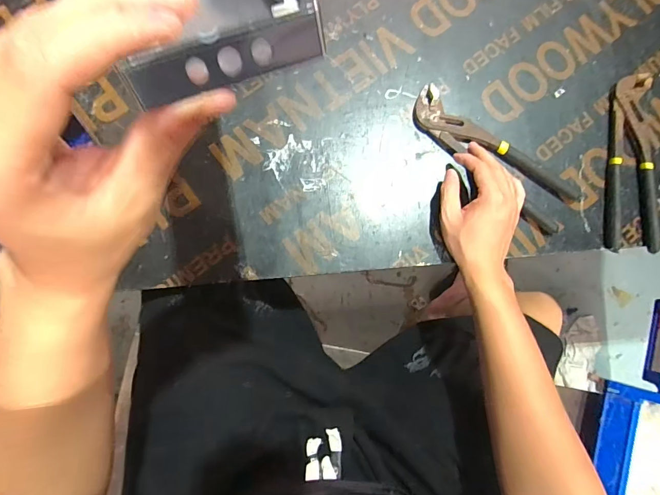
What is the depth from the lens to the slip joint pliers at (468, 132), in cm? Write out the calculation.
Edge pixels: (421, 88), (572, 203)
True span across the line of sight ~ 24.0 cm
Span in pixels = sqrt((572 - 421)**2 + (203 - 88)**2) = 190 px
Focal length ~ 390 px
Depth = focal length * true span / span in pixels = 390 * 24.0 / 190 = 49.3 cm
